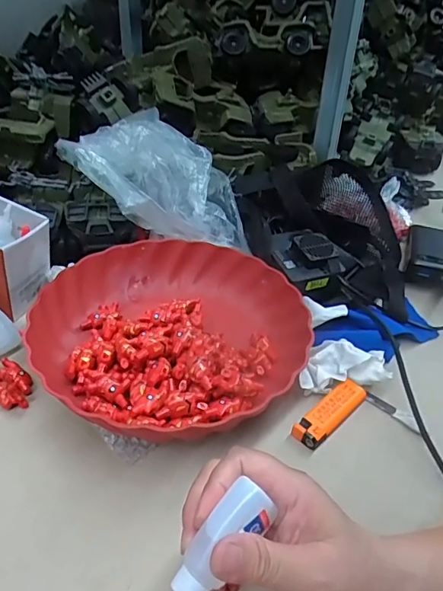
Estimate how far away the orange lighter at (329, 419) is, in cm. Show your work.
Edges: (299, 441), (359, 385)
Real span ≈ 7.0 cm
Apparent span = √((359 − 299)² + (441 − 385)²) = 82 px
Focal length ≈ 470 px
Distance from the camera = focal length × real span / apparent span = 470 × 7.0 / 82 = 40.1 cm
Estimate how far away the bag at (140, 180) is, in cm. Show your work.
Edges: (105, 126), (244, 252)
Real span ≈ 21.6 cm
Apparent span = √((244 − 105)² + (252 − 126)²) = 188 px
Distance from the camera = focal length × real span / apparent span = 470 × 21.6 / 188 = 54.0 cm
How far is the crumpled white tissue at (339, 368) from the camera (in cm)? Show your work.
Edges: (299, 375), (384, 359)
Real span ≈ 7.8 cm
Apparent span = √((384 − 299)² + (375 − 359)²) = 86 px
Distance from the camera = focal length × real span / apparent span = 470 × 7.8 / 86 = 42.6 cm
